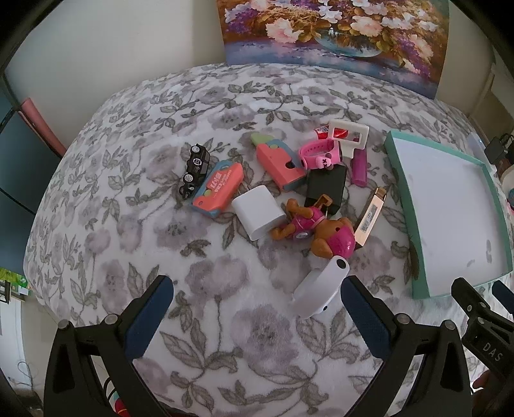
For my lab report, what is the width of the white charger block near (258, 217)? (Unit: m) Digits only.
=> 0.041
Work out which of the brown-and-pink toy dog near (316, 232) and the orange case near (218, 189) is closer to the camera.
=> brown-and-pink toy dog
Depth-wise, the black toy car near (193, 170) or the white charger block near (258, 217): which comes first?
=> white charger block
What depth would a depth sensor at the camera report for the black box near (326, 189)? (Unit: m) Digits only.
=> 0.195
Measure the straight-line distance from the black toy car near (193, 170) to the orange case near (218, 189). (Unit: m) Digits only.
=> 0.042
